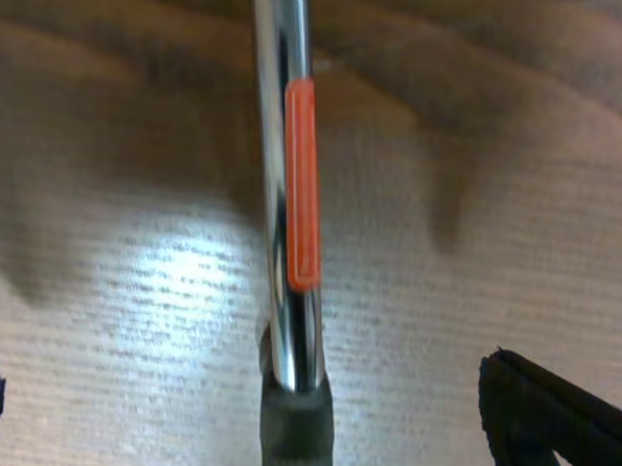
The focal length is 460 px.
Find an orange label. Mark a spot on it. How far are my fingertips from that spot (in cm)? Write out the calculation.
Where the fingertips would meet: at (247, 374), depth ≈ 9.5 cm
Orange label: at (303, 265), depth ≈ 8.4 cm
Forward = object depth - fingertip depth = 8.4 - 9.5 = -1.1 cm
Right of the fingertips ≈ 1.0 cm
Down from the fingertips ≈ -2.4 cm
Total distance = sqrt(forward^2 + right^2 + down^2) = sqrt((-1.1)^2 + 1.0^2 + (-2.4)^2) = 2.8 cm
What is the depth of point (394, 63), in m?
0.099
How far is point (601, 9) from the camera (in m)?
0.096
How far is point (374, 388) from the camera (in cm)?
13.1
